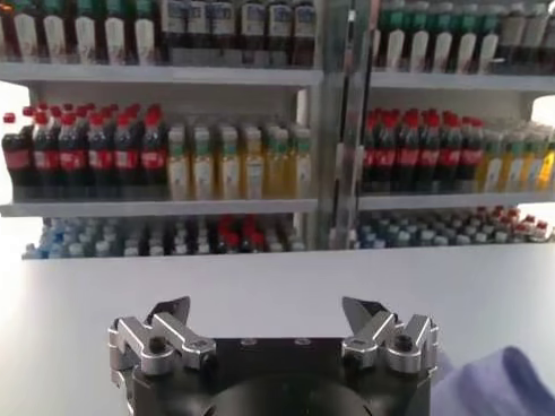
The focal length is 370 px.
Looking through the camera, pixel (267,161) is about 109.1 cm away.
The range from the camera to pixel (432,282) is 51.0 cm.
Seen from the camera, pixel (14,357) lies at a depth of 31.7 cm.
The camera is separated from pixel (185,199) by 104.7 cm.
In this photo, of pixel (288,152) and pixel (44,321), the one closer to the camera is pixel (44,321).
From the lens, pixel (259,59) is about 102.7 cm away.
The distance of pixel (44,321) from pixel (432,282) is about 47.1 cm.
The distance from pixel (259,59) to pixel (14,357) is 91.5 cm.
